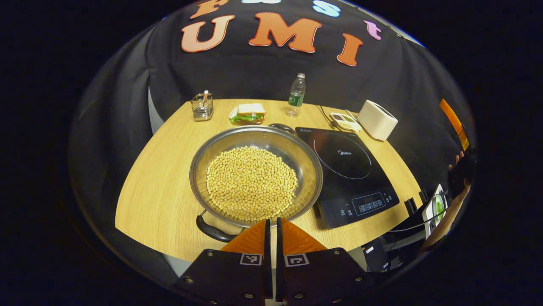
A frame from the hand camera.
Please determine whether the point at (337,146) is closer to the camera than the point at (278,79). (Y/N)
Y.

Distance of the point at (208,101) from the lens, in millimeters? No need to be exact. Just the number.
442

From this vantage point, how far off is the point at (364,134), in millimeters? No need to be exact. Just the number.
545

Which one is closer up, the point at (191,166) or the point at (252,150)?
point at (191,166)

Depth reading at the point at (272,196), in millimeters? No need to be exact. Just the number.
269

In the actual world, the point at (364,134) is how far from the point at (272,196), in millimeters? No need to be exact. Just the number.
573

